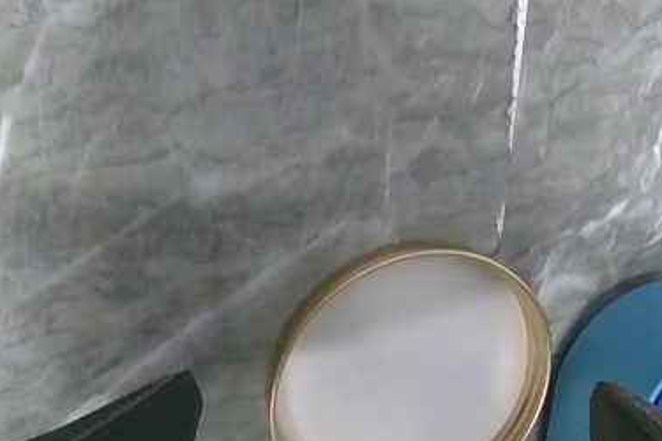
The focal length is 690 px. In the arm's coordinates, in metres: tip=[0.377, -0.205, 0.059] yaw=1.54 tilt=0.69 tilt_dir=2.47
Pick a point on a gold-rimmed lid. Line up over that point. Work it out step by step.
Gold-rimmed lid: pixel (410, 371)
Where the gripper would land: (326, 329)
Error right in the image: about 0.026 m
Error up in the image: about -0.017 m
Image right, in the arm's axes = (cos(yaw), sin(yaw)) = (cos(1.54), sin(1.54)) = (0.031, 1.000)
Image up, in the arm's axes = (-sin(yaw), cos(yaw)) = (-1.000, 0.031)
Move = error right * image right + error up * image up = 0.026 * (0.031, 1.000) + (-0.017) * (-1.000, 0.031) = (0.018, 0.025) m
Target = tip + move = (0.377, -0.205) + (0.018, 0.025) = (0.395, -0.180) m
Length of the move = sqrt(0.018^2 + 0.025^2) = 0.031 m
Lined up already (within 0.02 m)? 0.031 >= 0.02, so no
